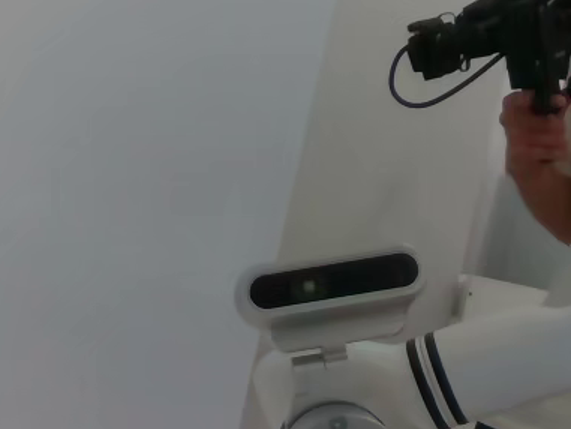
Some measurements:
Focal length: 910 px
What distance is the spot at (117, 120) from the camera at? Answer in a sentence.

From where the picture was taken, the spot at (117, 120) is about 0.89 m away.

Which is more close to camera, the spot at (107, 105) or the spot at (384, 161)? Answer in a sentence.

Comparing how far the spot at (107, 105) and the spot at (384, 161) are from the camera, the nearer is the spot at (107, 105).

Please tell me the depth of the spot at (381, 111) as seen from the camera. Answer in a sentence.

The image puts the spot at (381, 111) at a depth of 1.84 m.

Please tell me the depth of the spot at (460, 174) as seen from the camera. Answer in a sentence.

From the look of it, the spot at (460, 174) is 1.78 m from the camera.

quick q: the spot at (228, 306) farther from cam than the spot at (427, 212)? Return a boolean.

false

In three-dimensional space, how far apart are the spot at (381, 111) and the spot at (460, 174)? Answer in a sentence.

The spot at (381, 111) and the spot at (460, 174) sit about 0.20 m from each other.

